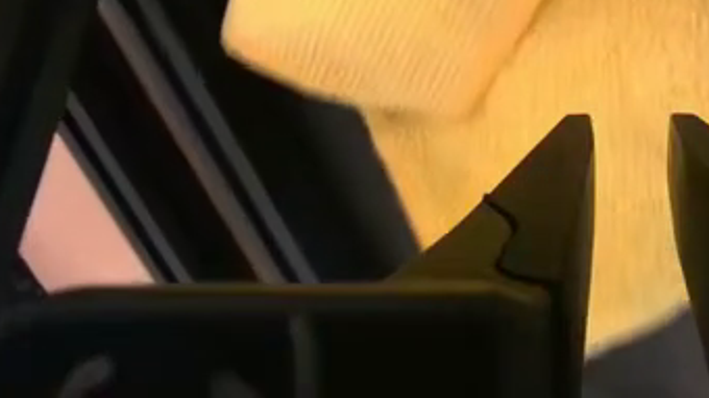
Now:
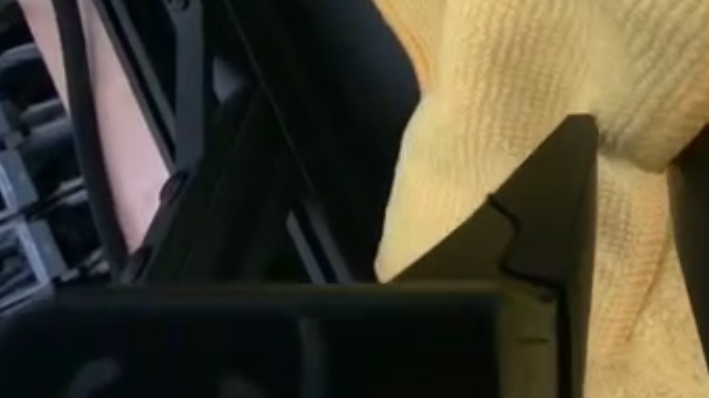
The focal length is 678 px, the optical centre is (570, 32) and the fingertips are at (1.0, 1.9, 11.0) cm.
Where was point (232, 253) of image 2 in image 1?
[35, 28]
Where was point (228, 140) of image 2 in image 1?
out of view
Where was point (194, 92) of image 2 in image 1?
out of view
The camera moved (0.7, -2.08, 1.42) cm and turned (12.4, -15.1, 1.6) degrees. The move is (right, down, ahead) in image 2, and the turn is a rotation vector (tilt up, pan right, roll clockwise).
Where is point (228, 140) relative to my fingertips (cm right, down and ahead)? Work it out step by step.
Same point in image 1: out of view, so can't triangulate
Estimated depth ≈ 17.2 cm
Right of the camera = (x - centre x) · depth / focal length = (228 - 570) · 17.2 / 678 = -8.7 cm
Down from the camera = (y - centre y) · depth / focal length = (140 - 32) · 17.2 / 678 = 2.7 cm
Offset = (right, down, depth) - fingertips = (-8.7, 2.7, 17.2) - (1.0, 1.9, 11.0) = (-9.7, 0.8, 6.2) cm
Between the fingers? no
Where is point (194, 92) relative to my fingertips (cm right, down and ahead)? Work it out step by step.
Same point in image 1: out of view, so can't triangulate
Estimated depth ≈ 17.7 cm
Right of the camera = (x - centre x) · depth / focal length = (194 - 570) · 17.7 / 678 = -9.8 cm
Down from the camera = (y - centre y) · depth / focal length = (92 - 32) · 17.7 / 678 = 1.6 cm
Offset = (right, down, depth) - fingertips = (-9.8, 1.6, 17.7) - (1.0, 1.9, 11.0) = (-10.8, -0.3, 6.7) cm
Between the fingers? no
